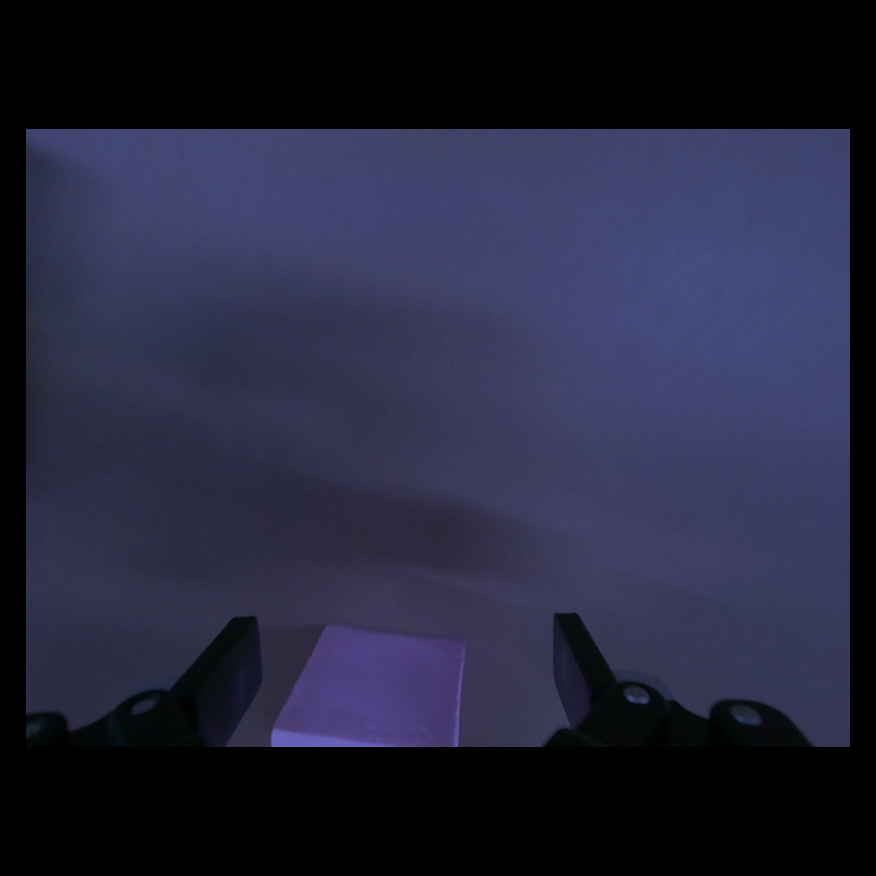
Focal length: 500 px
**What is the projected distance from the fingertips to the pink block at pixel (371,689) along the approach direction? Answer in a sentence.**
It's 2.6 centimeters.

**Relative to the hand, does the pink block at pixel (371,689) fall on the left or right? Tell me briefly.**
Looks like left.

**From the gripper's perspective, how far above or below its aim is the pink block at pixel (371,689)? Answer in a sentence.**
That's 4.1 centimeters down, gripper frame.

